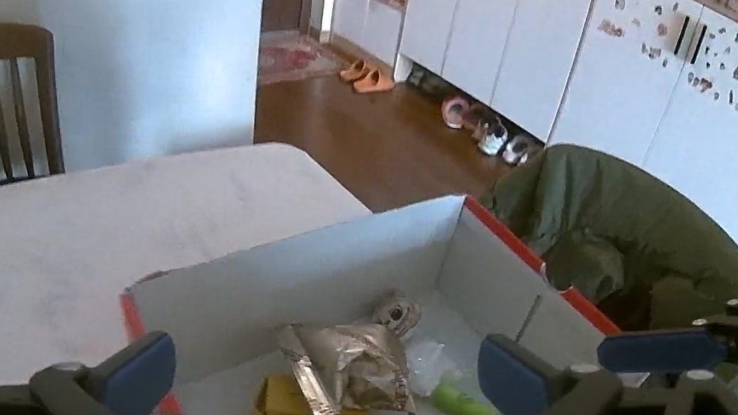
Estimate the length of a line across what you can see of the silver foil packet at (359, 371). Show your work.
Actual size ≈ 7.2 cm
Endpoints: (293, 373), (407, 371)
Size in the image = √((407 - 293)² + (373 - 371)²) = 114 px
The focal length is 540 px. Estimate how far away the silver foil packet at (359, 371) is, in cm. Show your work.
Depth = focal length · actual size / size in the image = 540 · 7.2 / 114 = 34.1 cm
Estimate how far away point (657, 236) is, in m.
0.633
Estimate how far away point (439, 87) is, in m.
2.610
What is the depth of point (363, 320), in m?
0.449
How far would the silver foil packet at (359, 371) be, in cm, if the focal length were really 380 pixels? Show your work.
Depth = focal length · actual size / size in the image = 380 · 7.2 / 114 = 24.0 cm
